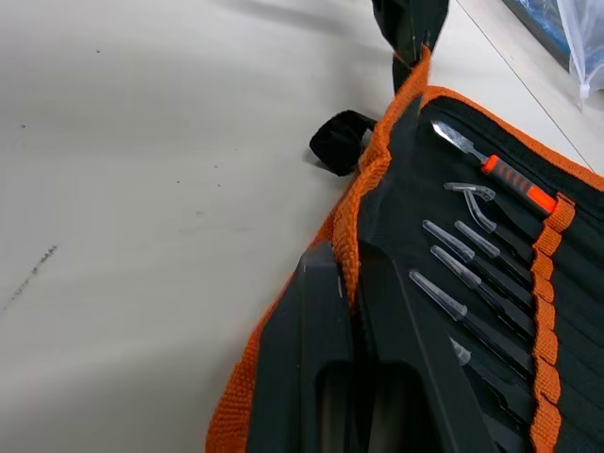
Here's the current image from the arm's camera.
I want the one farther from the camera, the surface at (x=198, y=387) or the surface at (x=459, y=224).
the surface at (x=459, y=224)
the surface at (x=475, y=273) vs the surface at (x=180, y=177), which is further away
the surface at (x=475, y=273)
Estimate how far from the lens the surface at (x=517, y=347) is.
5.4 in
what depth is the surface at (x=411, y=210) at
6.2 in
the surface at (x=19, y=258) further than 2 in from cam
Yes or no?
yes
Tell me the distance between the surface at (x=411, y=210) and the surface at (x=19, y=258).
5.3 in
Could you tell me how far apart the surface at (x=517, y=347) and the surface at (x=475, y=273) really are?
1.3 in
